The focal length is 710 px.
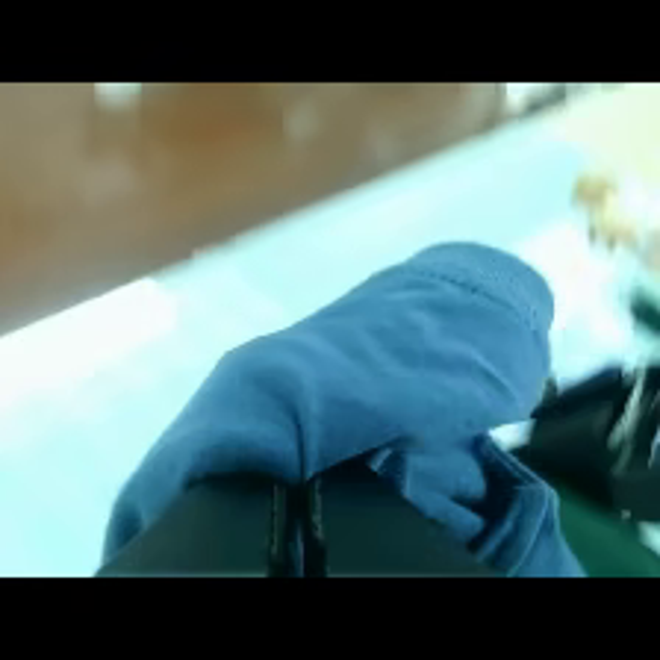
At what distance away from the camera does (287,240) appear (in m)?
1.066

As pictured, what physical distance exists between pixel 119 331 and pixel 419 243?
0.542 metres

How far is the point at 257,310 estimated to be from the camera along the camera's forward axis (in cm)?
94.2

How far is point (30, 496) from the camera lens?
2.180 ft

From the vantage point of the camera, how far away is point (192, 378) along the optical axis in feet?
2.722

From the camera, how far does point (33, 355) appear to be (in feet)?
2.562

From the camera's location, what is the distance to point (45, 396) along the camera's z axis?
29.45 inches

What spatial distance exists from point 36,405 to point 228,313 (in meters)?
0.277

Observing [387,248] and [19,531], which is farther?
[387,248]

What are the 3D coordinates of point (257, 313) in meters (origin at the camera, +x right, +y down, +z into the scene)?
(-0.066, -0.037, 0.938)

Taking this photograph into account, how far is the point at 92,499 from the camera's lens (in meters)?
0.681

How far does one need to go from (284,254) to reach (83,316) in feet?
1.056

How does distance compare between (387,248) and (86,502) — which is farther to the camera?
(387,248)

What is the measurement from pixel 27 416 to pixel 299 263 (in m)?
0.459

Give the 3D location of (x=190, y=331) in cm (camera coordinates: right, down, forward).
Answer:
(-14.6, -1.2, 88.0)

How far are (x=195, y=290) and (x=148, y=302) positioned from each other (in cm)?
6.8

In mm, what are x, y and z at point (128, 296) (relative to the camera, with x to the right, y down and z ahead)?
(-225, -57, 889)

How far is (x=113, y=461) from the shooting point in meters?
0.719

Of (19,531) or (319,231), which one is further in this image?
(319,231)

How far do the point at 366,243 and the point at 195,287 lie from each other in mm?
318

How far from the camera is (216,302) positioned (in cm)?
93.0
